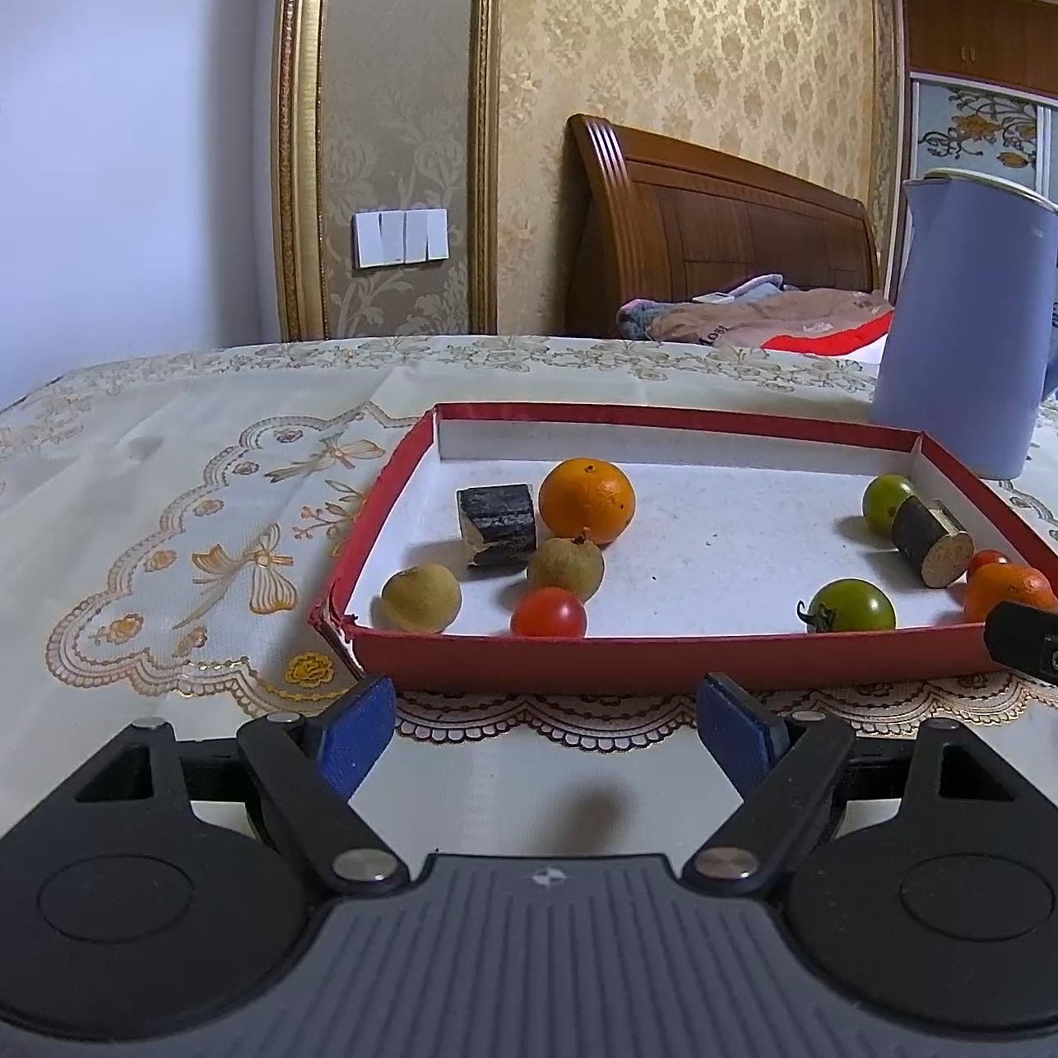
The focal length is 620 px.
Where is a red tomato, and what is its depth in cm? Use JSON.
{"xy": [550, 610], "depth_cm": 20.7}
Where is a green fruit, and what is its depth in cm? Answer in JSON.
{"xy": [422, 599], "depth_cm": 21.4}
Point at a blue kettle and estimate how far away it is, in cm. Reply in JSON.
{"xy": [966, 373], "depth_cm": 37.1}
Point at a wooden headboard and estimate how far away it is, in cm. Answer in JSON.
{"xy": [683, 220], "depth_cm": 127.8}
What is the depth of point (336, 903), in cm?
5.3
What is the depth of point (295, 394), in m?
0.468
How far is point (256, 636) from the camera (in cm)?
21.9
